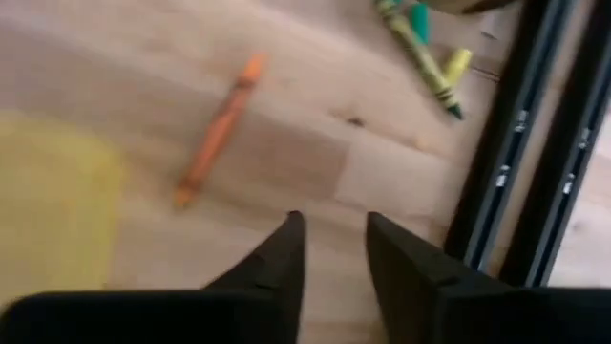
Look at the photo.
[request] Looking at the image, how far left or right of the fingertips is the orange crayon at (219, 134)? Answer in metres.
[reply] That's 0.063 m to the left.
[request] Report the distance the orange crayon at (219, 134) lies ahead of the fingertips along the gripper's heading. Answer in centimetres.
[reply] 7.4 cm forward.
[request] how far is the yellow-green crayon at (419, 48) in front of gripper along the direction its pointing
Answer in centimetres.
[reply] That'd be 11.3 cm.
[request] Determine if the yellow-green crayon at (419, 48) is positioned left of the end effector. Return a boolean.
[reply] False
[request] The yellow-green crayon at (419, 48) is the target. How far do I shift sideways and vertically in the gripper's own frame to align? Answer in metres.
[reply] It's 0.057 m to the right and 0.060 m up in the gripper's frame.
